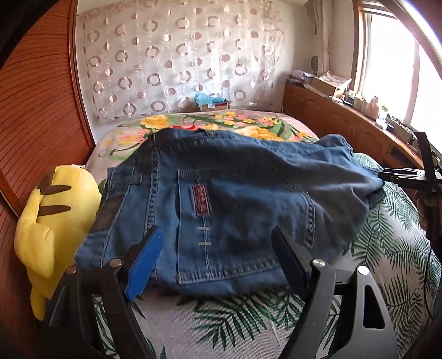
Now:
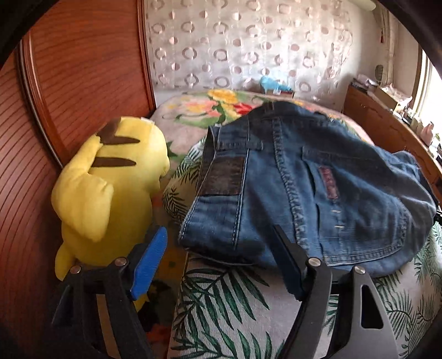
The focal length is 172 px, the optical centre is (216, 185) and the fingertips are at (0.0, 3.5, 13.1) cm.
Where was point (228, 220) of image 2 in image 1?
[99, 250]
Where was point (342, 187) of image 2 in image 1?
[218, 201]
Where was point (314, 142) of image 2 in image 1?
[193, 162]
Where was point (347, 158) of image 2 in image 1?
[230, 168]
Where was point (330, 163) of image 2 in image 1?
[209, 179]
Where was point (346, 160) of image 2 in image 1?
[229, 171]
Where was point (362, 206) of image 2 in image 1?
[241, 216]
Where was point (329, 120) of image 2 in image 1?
[210, 134]
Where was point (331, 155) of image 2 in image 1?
[210, 171]
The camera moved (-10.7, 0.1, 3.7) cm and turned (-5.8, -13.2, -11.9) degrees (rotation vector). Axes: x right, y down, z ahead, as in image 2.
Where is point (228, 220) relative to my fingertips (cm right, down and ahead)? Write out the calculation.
Same point in image 1: (99, 250)
Lens distortion: too large to triangulate
Depth ≈ 13.6 cm
Right of the camera = (x - centre x) · depth / focal length = (228 - 216) · 13.6 / 172 = 0.9 cm
Down from the camera = (y - centre y) · depth / focal length = (220 - 185) · 13.6 / 172 = 2.8 cm
From the fingertips = (right, down, depth) - fingertips = (0.9, 2.8, 13.6) - (0.0, 3.5, 13.1) = (0.9, -0.7, 0.5) cm
Would closing now pinch that exact spot? maybe
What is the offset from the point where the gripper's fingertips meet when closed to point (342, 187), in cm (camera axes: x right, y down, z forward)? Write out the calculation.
Same point in image 1: (218, 201)
Lens distortion: too large to triangulate
Depth ≈ 16.7 cm
Right of the camera ≈ 15.2 cm
Down from the camera ≈ 0.2 cm
From the fingertips = (right, down, depth) - fingertips = (15.2, 0.2, 16.7) - (0.0, 3.5, 13.1) = (15.2, -3.3, 3.6) cm
Would closing now pinch that exact spot? no
